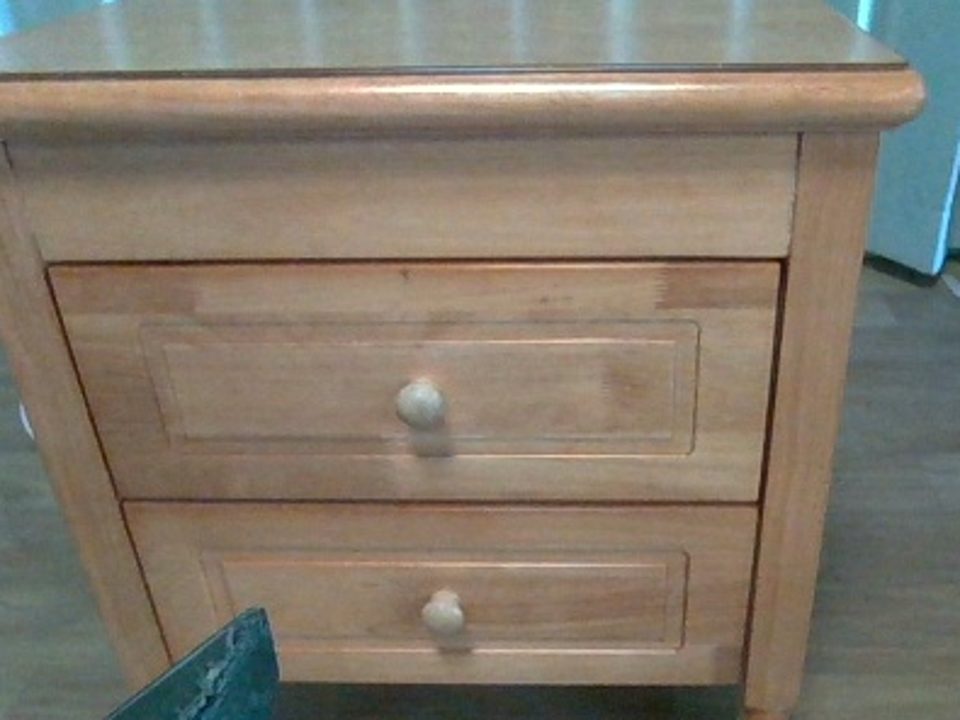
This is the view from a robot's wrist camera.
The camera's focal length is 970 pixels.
- To get my fingers lined up with the drawer at (360,380), which way and how far do I move sideways in cm?
- 12.2 cm to the left.
- In the left-right direction, how far is the round knob at (419,402) from the fingers in cm?
- 9.0 cm to the left.
- How far is the round knob at (419,402) beyond where the jaws currently end, along the gripper axis in cm?
- 35.9 cm.
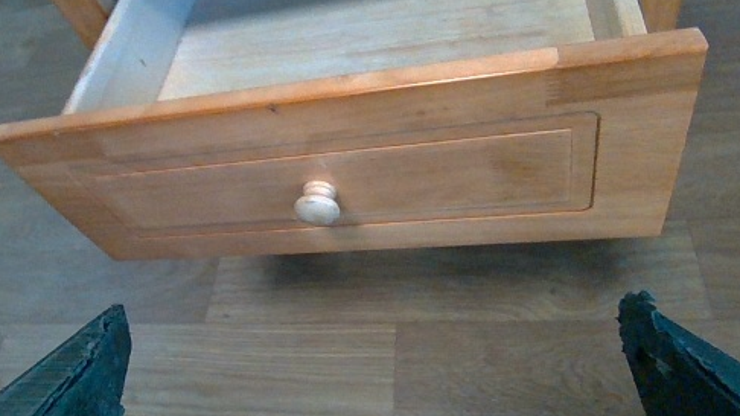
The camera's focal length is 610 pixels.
- To get my fingers lined up with the drawer at (262,69), which way and how far do I move sideways in cm?
- 5.2 cm to the left.
- In the left-right direction, how far is the round knob from the fingers in cm?
- 0.8 cm to the left.
- How far is the round knob beyond where the jaws currently end, along the gripper axis in cm?
- 19.9 cm.
